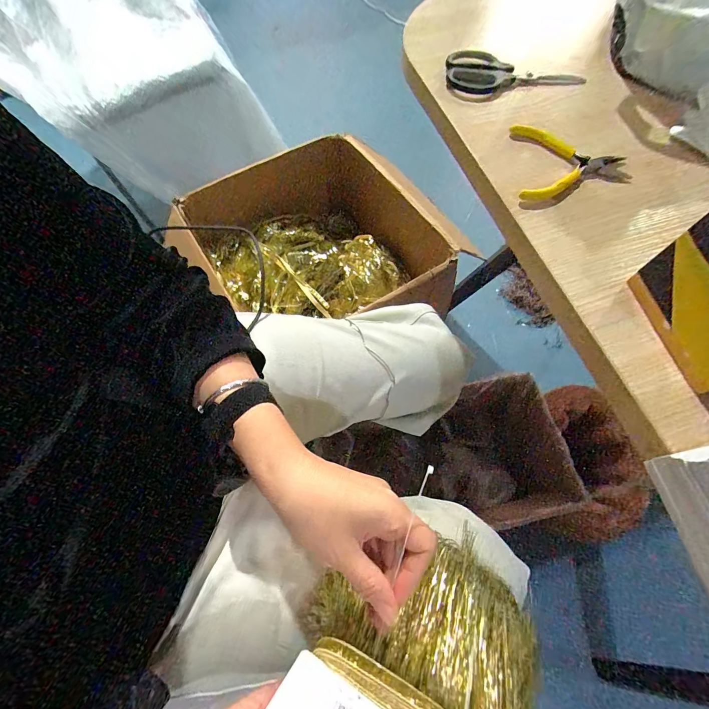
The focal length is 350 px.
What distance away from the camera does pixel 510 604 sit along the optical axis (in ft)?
1.092

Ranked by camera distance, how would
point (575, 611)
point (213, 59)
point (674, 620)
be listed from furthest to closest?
point (213, 59) > point (575, 611) > point (674, 620)

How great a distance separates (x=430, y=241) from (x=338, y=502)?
26.01 inches

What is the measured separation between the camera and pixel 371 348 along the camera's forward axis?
46.8 cm

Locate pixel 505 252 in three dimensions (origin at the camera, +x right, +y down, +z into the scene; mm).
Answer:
(339, -229, 779)

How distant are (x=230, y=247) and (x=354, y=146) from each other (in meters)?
0.385

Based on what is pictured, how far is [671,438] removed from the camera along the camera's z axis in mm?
241

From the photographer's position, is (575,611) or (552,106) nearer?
(552,106)

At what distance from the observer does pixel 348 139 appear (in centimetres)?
81.4

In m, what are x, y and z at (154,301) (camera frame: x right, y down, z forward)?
(-0.178, -0.047, 0.310)

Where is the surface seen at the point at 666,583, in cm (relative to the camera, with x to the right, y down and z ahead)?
(62.8, 46.0, 69.7)

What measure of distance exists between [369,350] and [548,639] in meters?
0.844

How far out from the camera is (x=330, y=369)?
0.459m

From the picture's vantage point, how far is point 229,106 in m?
0.977

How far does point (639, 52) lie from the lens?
1.227 feet

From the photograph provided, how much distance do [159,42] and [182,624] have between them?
1292 mm

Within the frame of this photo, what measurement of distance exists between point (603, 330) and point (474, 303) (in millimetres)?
1028

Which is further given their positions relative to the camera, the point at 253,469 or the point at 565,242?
the point at 565,242

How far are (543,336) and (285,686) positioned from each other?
115.4 cm

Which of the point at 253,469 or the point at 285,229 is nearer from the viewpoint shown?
the point at 253,469

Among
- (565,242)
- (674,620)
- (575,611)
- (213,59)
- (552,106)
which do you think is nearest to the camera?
(565,242)

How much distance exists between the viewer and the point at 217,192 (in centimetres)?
88.7

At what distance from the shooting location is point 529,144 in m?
0.354
